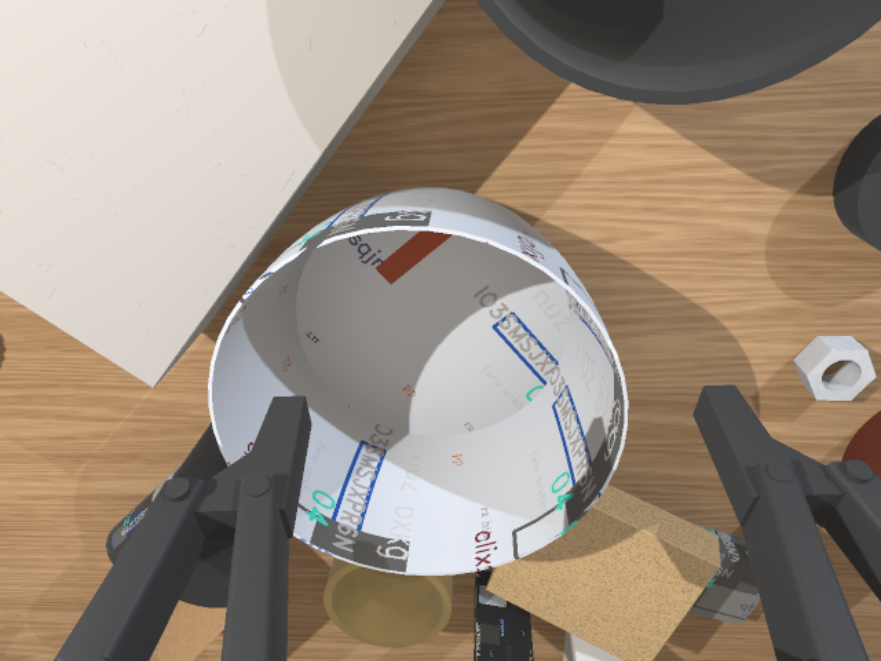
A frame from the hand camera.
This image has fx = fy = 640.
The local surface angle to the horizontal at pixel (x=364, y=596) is 88 degrees.
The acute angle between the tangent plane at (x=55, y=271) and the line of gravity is 90 degrees.
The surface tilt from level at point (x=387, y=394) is 0 degrees.
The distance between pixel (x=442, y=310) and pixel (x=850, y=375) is 7 inches.
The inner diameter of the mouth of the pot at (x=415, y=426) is 6 inches.
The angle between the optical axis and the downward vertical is 27 degrees.
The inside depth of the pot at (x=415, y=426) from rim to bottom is 3 inches.
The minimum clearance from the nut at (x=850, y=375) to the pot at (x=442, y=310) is 4 inches.
